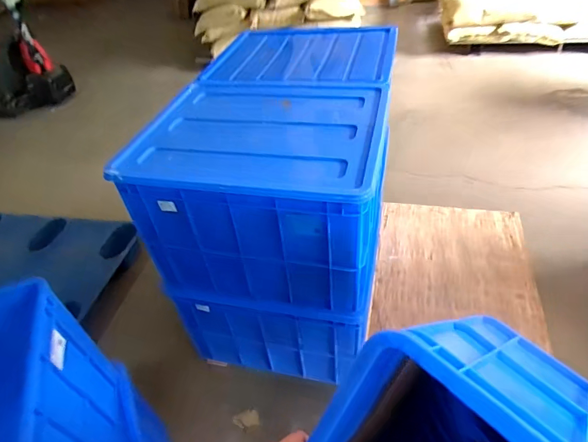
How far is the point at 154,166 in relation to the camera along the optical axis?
0.894 metres

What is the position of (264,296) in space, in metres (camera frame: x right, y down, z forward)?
(-0.079, 0.199, 1.053)

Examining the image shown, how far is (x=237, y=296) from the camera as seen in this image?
108.9 cm

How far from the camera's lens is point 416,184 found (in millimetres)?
1994

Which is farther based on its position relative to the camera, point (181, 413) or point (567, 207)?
point (567, 207)

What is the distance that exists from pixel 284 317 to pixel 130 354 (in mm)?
653

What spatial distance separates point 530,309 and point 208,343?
1.127 metres

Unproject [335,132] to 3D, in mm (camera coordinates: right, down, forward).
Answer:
(97, -210, 941)

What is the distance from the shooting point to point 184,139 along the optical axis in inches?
38.57

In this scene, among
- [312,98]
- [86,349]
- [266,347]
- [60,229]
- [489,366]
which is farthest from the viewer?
[60,229]

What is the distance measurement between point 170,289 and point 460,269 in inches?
43.79

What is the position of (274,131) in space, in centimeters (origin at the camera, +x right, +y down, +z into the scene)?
(-4.9, -22.6, 100.7)

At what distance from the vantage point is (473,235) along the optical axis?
1685mm

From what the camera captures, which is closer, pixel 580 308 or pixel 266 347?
pixel 266 347

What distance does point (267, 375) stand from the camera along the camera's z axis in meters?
1.585

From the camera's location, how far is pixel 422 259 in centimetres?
163.2

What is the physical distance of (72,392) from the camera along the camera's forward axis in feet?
2.706

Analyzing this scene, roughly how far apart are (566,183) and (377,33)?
1.552m

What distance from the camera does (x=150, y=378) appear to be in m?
1.426

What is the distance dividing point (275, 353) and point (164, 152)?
27.42 inches

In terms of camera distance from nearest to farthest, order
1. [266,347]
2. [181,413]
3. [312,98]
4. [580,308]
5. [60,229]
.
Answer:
[312,98], [266,347], [181,413], [580,308], [60,229]

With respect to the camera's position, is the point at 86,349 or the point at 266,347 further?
the point at 266,347

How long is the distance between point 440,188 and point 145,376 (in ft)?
5.147
